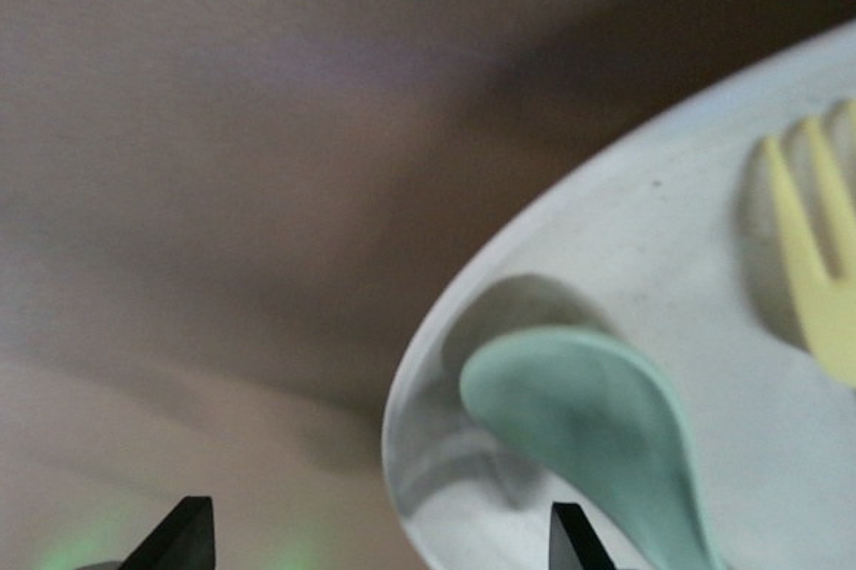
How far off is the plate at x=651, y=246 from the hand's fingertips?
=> 4.3 in.
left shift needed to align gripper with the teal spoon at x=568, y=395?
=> No.
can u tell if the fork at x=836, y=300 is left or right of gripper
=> Right.
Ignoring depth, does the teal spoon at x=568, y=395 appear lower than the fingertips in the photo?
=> No.
